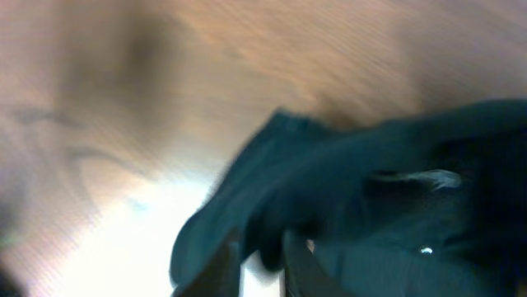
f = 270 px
The along-axis distance from the fingertips to the black fabric at [474, 213] works out to 14 centimetres.
In the left-right direction, the black fabric at [474, 213] is displaced from the claw by 21 centimetres right.
